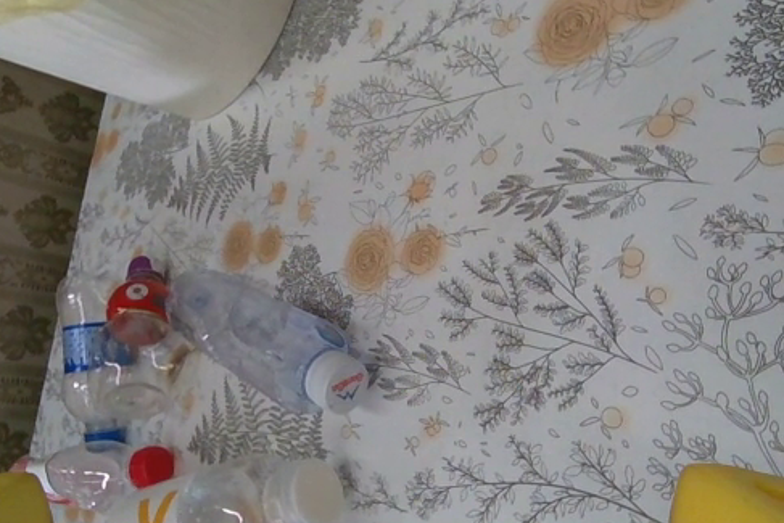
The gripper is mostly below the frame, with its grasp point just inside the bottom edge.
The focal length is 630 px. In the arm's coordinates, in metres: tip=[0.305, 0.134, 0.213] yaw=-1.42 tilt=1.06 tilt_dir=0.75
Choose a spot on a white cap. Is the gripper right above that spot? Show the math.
White cap: pixel (337, 377)
Spot straight below the gripper: (747, 491)
Offset right in the image ≈ -0.174 m
Offset up in the image ≈ 0.061 m
Image right, in the arm's axes = (cos(yaw), sin(yaw)) = (cos(-1.42), sin(-1.42)) = (0.150, -0.989)
Image up, in the arm's axes = (-sin(yaw), cos(yaw)) = (0.989, 0.150)
Move = offset right × image right + offset up × image up = -0.174 × (0.150, -0.989) + 0.061 × (0.989, 0.150) = (0.034, 0.181) m
Goal = tip + move = (0.305, 0.134) + (0.034, 0.181) = (0.339, 0.315) m
Length of the move = √(0.034² + 0.181²) = 0.184 m
Lined up (within 0.02 m)? 0.184 ≥ 0.02, so no
